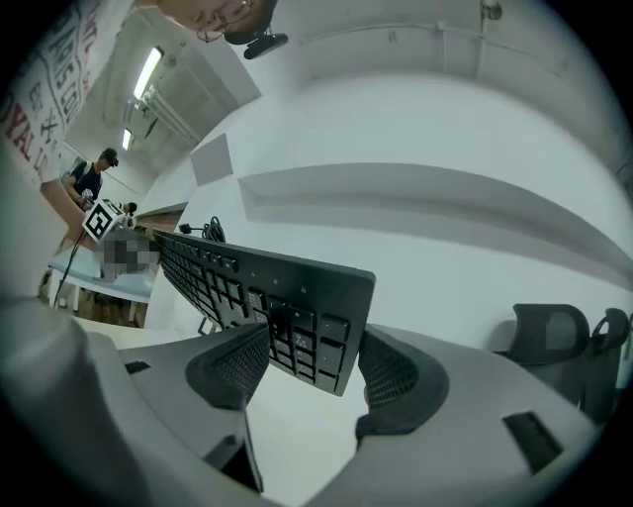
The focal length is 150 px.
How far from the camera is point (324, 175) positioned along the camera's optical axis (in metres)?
0.499

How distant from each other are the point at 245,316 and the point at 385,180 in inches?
20.41

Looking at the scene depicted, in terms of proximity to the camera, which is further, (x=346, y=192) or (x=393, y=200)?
(x=346, y=192)

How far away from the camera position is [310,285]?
2.87 inches

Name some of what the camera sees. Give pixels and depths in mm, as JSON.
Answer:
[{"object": "keyboard", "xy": [257, 287], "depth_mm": 91}]

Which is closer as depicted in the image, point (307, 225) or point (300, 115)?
point (307, 225)

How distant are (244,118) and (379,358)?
960mm

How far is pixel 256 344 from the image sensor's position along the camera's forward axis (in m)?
0.073

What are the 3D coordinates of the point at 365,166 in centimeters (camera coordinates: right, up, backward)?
(15.3, 25.4, -41.2)

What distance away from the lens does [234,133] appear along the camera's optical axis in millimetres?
548

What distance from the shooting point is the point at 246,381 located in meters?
0.062

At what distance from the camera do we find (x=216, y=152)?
58.3 centimetres

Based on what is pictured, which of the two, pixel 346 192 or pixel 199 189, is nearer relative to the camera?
pixel 346 192

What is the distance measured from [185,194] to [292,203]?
1.021 metres

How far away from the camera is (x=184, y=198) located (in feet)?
3.026

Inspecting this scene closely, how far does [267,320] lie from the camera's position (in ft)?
0.307

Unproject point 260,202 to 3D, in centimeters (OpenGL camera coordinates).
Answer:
(-28.7, 24.7, -73.4)

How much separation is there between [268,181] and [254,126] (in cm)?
38.4
